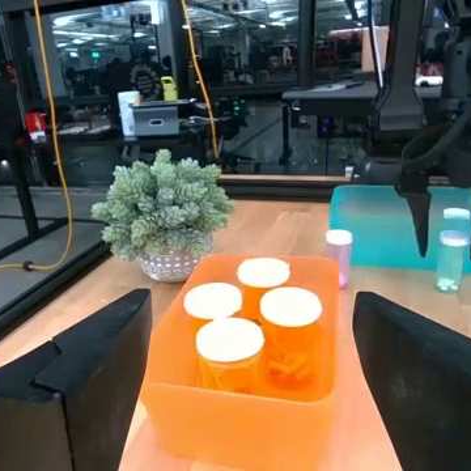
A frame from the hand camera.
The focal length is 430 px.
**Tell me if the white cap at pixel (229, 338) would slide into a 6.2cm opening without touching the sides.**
Yes.

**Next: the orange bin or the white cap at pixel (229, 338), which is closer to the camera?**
The orange bin.

